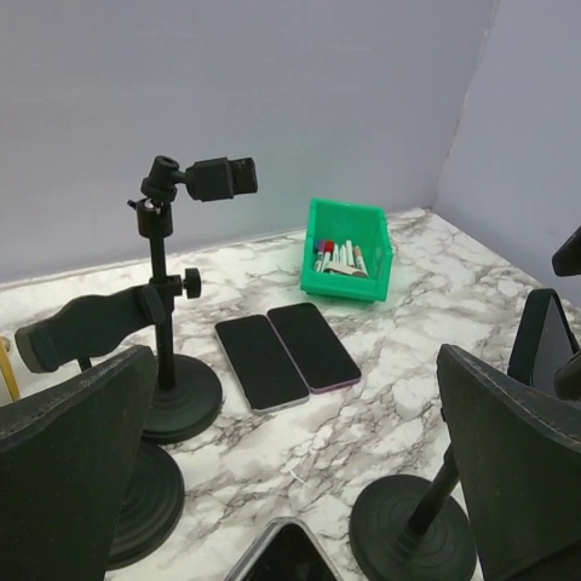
Fingertips to the phone seen at x=320, y=356: how far? Use inches. Tell me briefly.
Straight-line range from the fingertips to the phone seen at x=320, y=356: 16.9 inches.
Fingertips to the stand seen at x=408, y=531: how far? Use inches. Tell me briefly.
Straight-line range from the fingertips to the stand seen at x=408, y=531: 12.7 inches.
